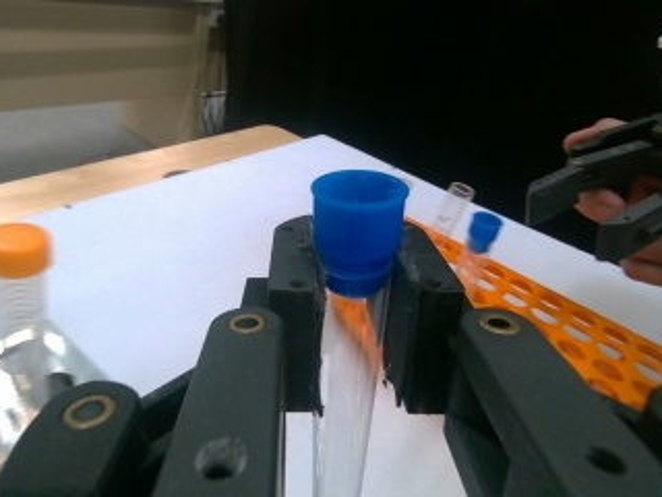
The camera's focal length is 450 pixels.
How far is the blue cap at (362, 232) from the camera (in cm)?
8.6
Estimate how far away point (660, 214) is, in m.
0.219
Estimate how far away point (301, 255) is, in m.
0.090
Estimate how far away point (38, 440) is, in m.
0.053
